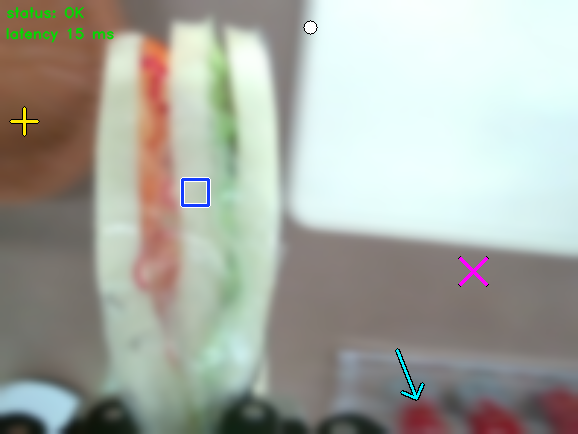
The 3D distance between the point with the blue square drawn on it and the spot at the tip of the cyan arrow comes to 59.8cm.
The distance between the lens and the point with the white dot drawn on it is 50.9cm.
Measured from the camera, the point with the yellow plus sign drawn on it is 53.3cm away.
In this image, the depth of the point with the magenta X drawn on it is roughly 60.7cm.
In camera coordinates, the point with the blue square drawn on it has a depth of 13.3cm.
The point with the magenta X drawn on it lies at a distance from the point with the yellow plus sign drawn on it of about 50.2cm.
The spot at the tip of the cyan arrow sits 66.2cm from the camera.
